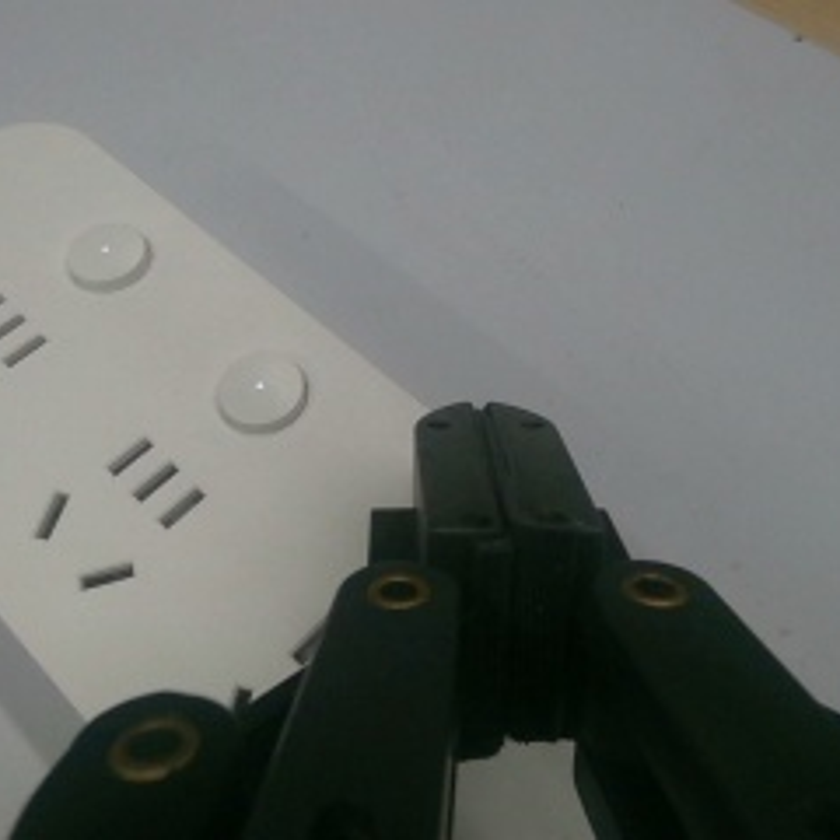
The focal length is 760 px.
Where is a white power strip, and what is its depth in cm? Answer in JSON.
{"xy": [134, 439], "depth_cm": 11.7}
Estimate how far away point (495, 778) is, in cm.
10.4
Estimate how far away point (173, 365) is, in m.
0.124
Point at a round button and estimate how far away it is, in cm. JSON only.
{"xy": [264, 383], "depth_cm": 12.1}
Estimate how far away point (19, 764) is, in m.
0.123
